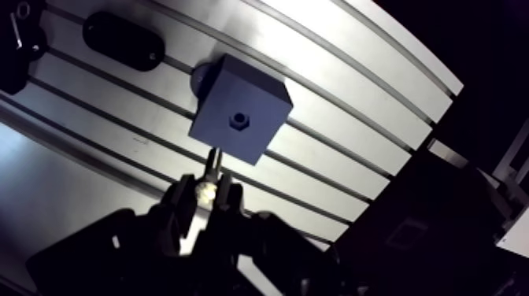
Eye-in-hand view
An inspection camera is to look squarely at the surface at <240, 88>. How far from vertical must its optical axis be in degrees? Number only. 5
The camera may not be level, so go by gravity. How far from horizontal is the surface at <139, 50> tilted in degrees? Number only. 10
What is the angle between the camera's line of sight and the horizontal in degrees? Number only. 60
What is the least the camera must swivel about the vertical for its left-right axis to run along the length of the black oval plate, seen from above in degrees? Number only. 33
